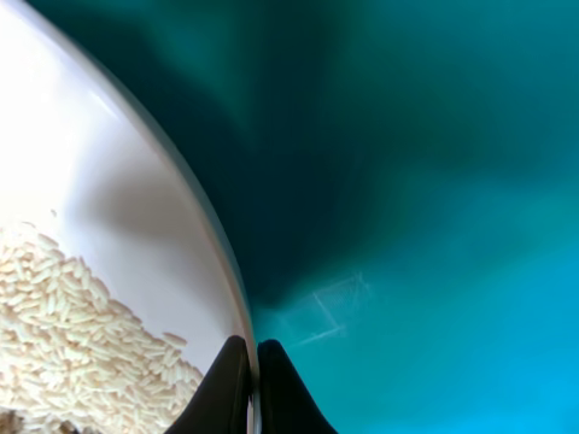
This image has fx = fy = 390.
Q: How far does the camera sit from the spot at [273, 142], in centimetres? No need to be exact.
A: 9
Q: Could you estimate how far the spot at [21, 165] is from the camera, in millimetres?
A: 74
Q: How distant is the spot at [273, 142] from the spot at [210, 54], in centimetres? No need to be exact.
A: 2
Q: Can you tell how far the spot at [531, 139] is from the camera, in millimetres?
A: 84
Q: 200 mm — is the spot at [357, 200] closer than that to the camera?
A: yes
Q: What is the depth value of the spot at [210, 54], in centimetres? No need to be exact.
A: 8
